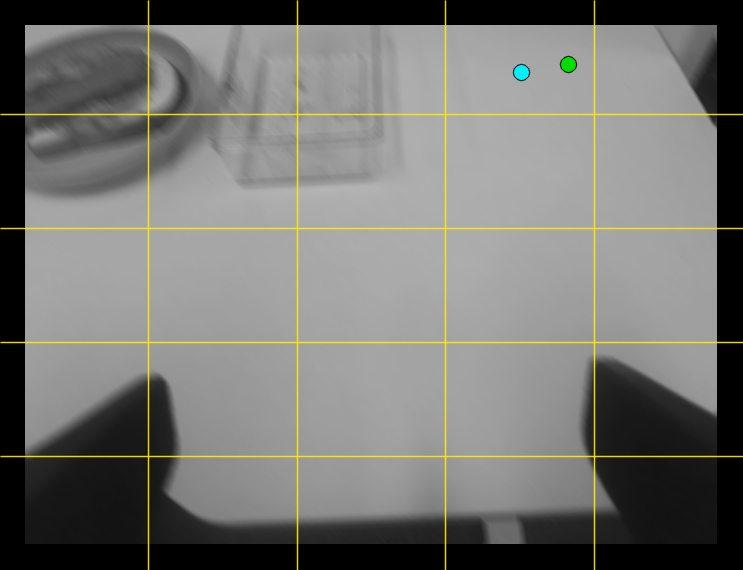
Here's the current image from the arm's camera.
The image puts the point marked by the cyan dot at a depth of 54.7 centimetres.
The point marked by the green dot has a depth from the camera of 55.0 centimetres.
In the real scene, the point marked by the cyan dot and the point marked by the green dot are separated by 4.0 centimetres, point to point.
